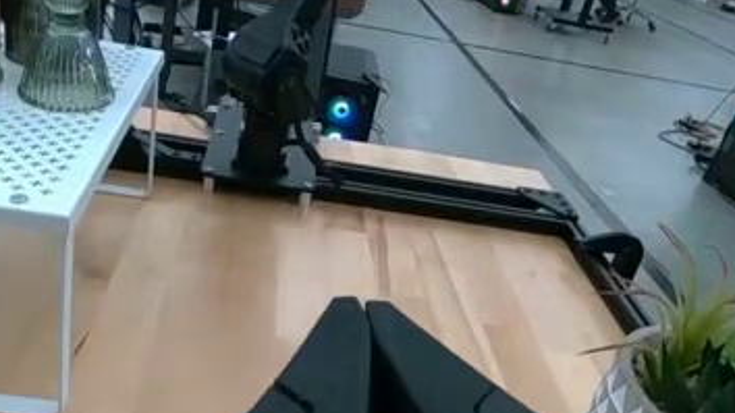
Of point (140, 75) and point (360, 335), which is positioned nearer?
point (360, 335)

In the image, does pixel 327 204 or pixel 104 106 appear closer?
pixel 104 106

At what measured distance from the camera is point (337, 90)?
92.77 inches

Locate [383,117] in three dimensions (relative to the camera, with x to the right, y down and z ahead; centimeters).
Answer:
(7.0, -45.7, 349.3)

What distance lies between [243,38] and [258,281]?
264mm

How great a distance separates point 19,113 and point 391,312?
422 millimetres

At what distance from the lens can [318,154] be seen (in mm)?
789

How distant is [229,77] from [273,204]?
142 millimetres

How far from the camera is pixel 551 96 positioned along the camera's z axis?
4.457 metres

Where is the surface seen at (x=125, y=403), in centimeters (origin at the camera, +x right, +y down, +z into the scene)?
(-16.3, 13.2, 43.7)

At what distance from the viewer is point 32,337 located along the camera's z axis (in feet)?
1.538

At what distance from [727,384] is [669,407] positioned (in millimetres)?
34

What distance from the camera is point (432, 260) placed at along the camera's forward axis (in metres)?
0.697

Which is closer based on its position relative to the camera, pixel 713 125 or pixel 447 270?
pixel 447 270

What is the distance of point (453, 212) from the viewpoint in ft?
2.580

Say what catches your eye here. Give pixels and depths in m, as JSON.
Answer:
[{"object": "wooden table", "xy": [204, 295], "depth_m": 0.558}]

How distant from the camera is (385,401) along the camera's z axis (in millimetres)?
85

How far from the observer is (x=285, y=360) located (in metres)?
0.512
